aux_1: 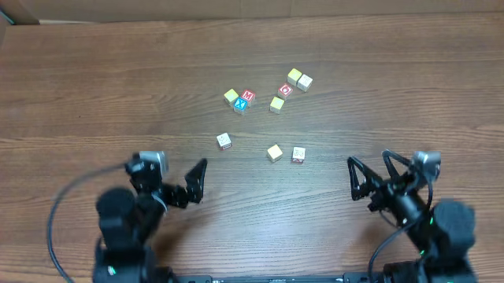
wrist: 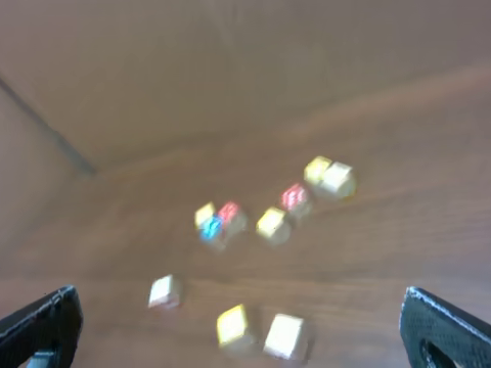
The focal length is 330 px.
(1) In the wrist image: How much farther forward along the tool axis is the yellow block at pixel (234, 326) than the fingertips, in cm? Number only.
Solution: 18.2
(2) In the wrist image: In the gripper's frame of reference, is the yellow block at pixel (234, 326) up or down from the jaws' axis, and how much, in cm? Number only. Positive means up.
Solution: -21.2
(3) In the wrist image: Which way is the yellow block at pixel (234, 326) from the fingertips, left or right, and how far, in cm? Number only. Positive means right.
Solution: -0.6
